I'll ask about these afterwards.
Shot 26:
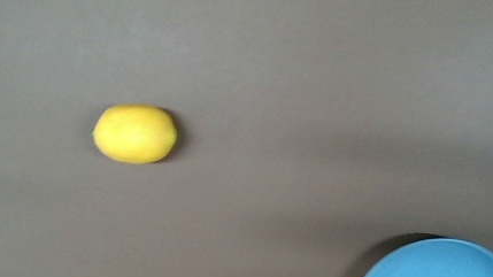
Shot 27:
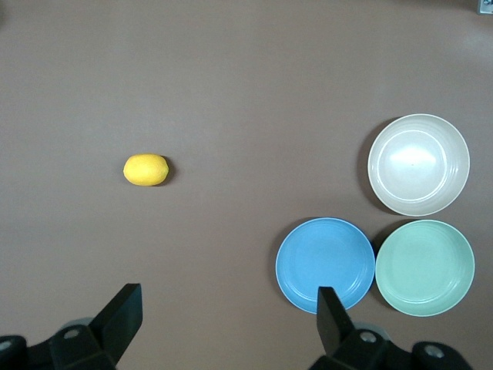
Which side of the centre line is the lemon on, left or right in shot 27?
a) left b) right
a
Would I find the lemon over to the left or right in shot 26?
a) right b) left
b
